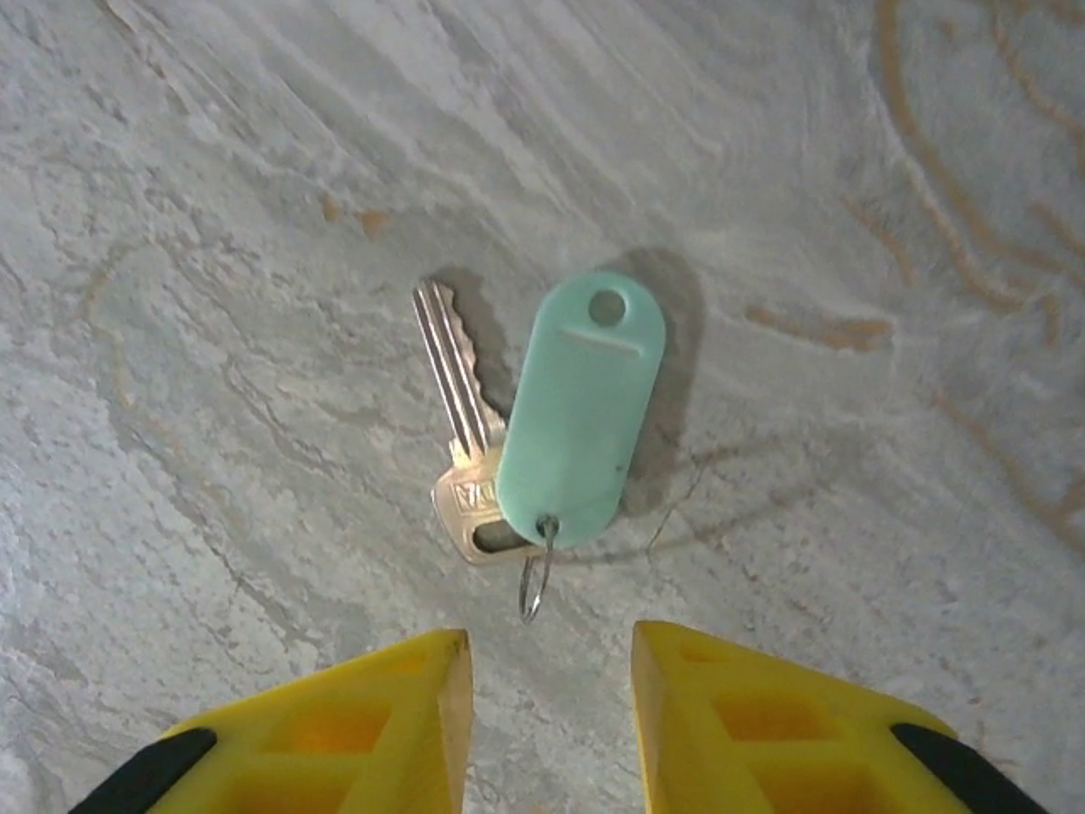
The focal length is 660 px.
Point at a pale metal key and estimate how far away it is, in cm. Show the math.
Pixel: (465, 492)
Endpoints: (419, 284), (496, 560)
Apparent span = √((496 - 419)² + (560 - 284)²) = 287 px
True span ≈ 5.2 cm
Depth = focal length · true span / apparent span = 660 · 5.2 / 287 = 12.0 cm
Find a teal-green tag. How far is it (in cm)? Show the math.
Pixel: (597, 343)
Endpoints: (540, 542), (617, 273)
Apparent span = √((617 - 540)² + (542 - 273)²) = 280 px
True span ≈ 4.9 cm
Depth = focal length · true span / apparent span = 660 · 4.9 / 280 = 11.6 cm
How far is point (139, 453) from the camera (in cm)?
12.8
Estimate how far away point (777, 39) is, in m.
0.100
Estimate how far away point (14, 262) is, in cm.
12.1
